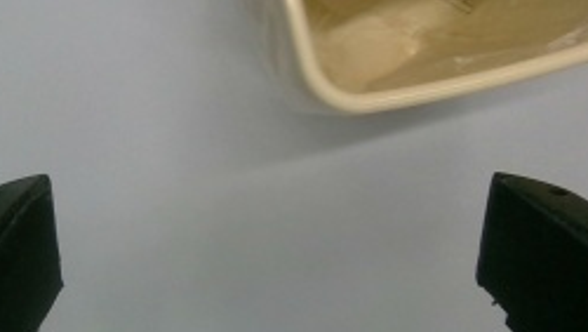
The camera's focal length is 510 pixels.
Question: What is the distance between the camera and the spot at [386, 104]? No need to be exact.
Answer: 23 centimeters

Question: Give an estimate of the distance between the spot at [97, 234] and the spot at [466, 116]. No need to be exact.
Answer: 28 centimeters

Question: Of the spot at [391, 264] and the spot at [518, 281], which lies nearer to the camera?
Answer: The spot at [518, 281]

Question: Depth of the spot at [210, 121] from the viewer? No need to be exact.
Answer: 36 centimeters

